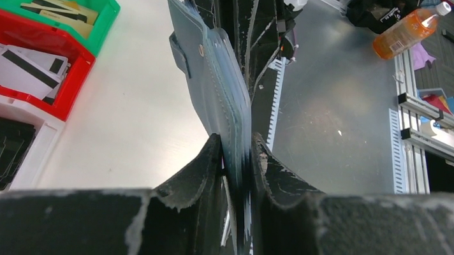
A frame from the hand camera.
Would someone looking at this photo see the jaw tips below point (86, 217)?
no

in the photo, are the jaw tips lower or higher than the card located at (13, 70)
lower

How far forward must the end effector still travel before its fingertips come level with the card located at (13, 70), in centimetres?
21.9

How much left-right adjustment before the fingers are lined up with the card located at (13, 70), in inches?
13.2 left

